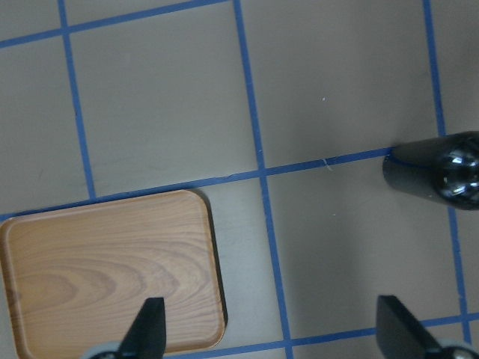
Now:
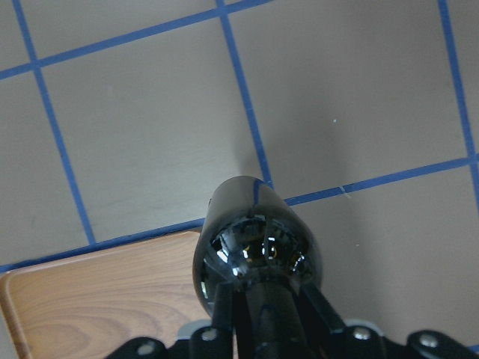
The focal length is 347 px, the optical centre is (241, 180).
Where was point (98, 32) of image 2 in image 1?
[121, 10]
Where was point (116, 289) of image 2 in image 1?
[108, 243]
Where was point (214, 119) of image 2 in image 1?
[214, 91]
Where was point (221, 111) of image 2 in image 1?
[221, 84]
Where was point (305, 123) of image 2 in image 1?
[296, 99]
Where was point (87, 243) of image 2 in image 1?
[88, 197]
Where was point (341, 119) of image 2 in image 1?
[328, 98]
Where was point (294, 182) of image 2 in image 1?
[282, 153]
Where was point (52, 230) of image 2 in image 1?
[56, 182]
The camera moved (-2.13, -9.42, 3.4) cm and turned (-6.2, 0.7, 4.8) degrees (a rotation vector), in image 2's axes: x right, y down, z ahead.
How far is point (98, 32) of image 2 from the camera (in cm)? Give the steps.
In image 1: (121, 10)
Lens distortion: small
With the camera's turn undone = (121, 10) rotated by (6.2, -0.7, -4.8) degrees = (92, -28)
Disparity in y = -28 - 32 = -60 px
Pixels from centre = -28 - 180 = -208 px
Depth = (focal length * move down - pixels from centre * move ahead) / disparity = (347 * (-9.42) - (-208) * 3.4) / (-60) = (-3268.74 - (-707.2)) / (-60) = -2561.54 / (-60) = 42.7 cm
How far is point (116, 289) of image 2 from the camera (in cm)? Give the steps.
In image 1: (108, 243)
Lens distortion: small
With the camera's turn undone = (108, 243) rotated by (6.2, -0.7, -4.8) degrees = (109, 216)
Disparity in y = 216 - 289 = -73 px
Pixels from centre = 216 - 180 = 36 px
Depth = (focal length * move down - pixels from centre * move ahead) / disparity = (347 * (-9.42) - 36 * 3.4) / (-73) = (-3268.74 - 122.4) / (-73) = -3391.14 / (-73) = 46.5 cm
